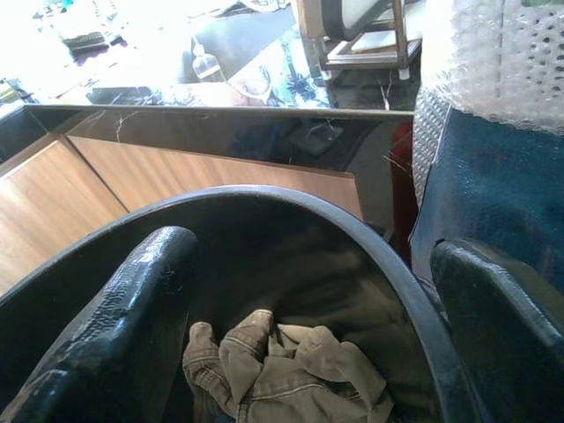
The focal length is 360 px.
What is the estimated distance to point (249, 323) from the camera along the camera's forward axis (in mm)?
319

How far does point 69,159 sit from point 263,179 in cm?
69.7

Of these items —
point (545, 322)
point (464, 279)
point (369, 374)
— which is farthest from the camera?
point (369, 374)

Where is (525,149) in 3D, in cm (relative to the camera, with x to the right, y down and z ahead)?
(14.5, -3.7, 21.5)

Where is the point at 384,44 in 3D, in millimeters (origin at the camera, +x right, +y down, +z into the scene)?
(125, -209, 449)

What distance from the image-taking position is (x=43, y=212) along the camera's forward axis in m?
1.00

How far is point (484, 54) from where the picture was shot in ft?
0.62

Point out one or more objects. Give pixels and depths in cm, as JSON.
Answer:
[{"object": "crumpled khaki garment", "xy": [282, 371], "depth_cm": 28.7}]

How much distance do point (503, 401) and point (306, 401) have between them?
217mm

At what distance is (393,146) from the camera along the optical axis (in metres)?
0.41

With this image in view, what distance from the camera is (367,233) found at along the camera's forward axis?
0.560ft

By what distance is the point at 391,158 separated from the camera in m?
0.43

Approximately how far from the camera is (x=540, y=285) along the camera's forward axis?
2.71 inches

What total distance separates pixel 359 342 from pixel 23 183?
1.05m

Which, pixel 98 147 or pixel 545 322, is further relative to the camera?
pixel 98 147

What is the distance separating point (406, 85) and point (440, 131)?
0.13 m

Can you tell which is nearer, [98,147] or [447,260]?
[447,260]

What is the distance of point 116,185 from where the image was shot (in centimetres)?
105.9
